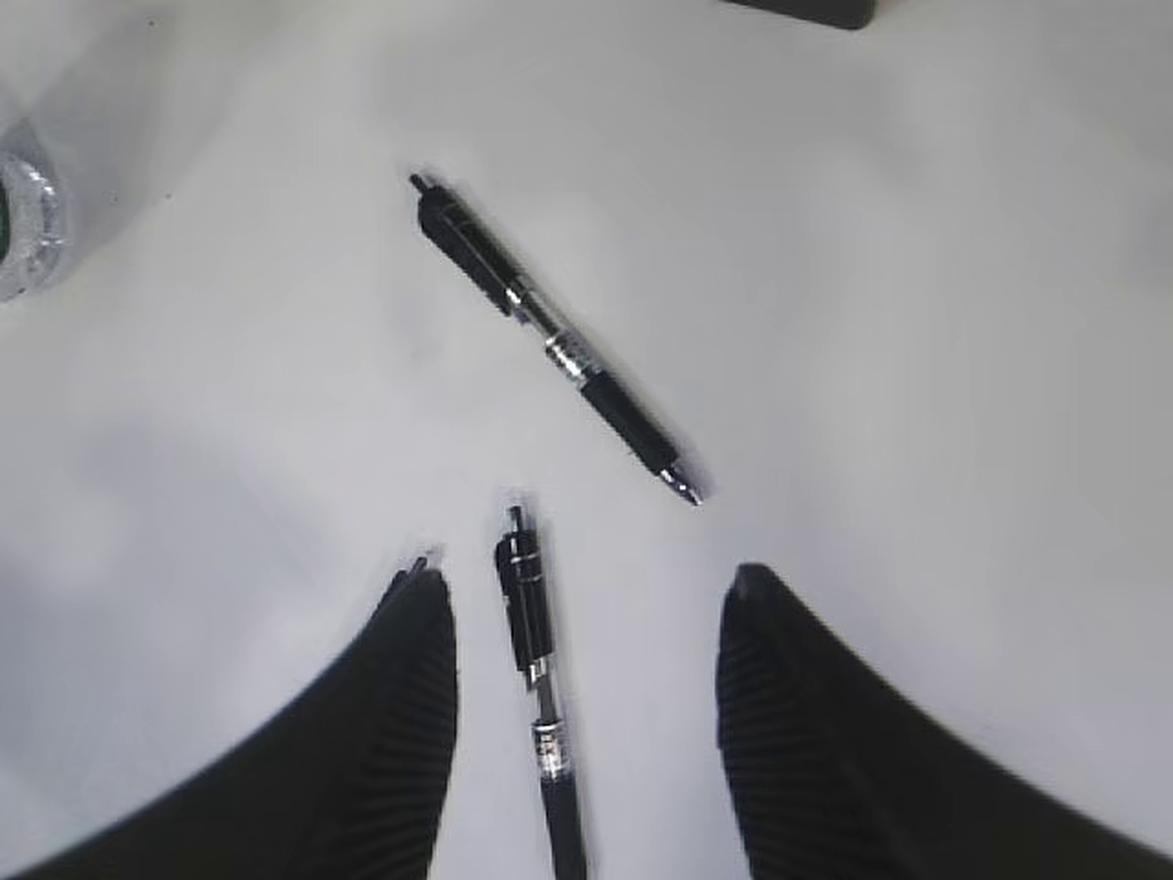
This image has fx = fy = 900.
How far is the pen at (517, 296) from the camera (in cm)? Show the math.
Actual size: about 13.4 cm
Opposite edges: (420, 194), (694, 482)
Size in the image = sqrt((694 - 420)^2 + (482 - 194)^2) = 398 px
Depth = focal length * actual size / size in the image = 900 * 13.4 / 398 = 30.3 cm
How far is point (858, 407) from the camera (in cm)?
28.6
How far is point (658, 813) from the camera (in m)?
0.310
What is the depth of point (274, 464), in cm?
33.4
